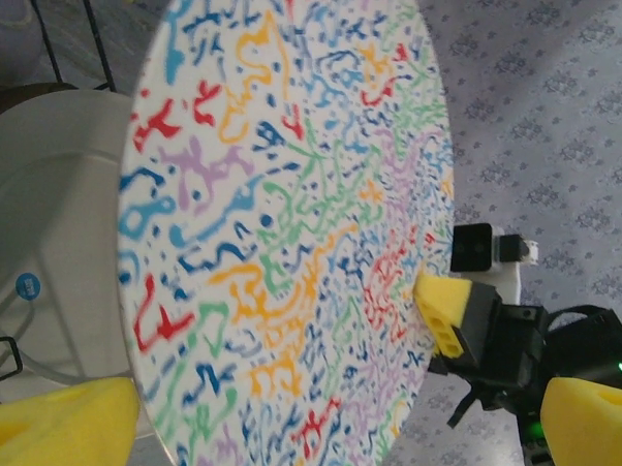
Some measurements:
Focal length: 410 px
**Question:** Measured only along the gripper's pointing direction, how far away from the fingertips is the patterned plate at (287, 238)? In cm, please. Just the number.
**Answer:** 6.4

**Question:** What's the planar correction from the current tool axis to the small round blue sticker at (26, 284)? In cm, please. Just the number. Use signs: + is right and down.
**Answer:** [-22.2, 7.4]

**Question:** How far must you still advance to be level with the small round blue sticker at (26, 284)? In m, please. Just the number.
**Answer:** 0.174

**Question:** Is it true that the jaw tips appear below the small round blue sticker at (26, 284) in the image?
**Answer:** Yes

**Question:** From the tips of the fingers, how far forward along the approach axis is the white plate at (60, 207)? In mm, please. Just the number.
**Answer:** 191

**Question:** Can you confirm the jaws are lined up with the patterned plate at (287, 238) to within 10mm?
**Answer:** No

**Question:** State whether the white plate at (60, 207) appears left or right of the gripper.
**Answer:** left

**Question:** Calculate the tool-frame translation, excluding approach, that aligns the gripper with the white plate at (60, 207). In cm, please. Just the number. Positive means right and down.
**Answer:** [-19.2, 2.2]

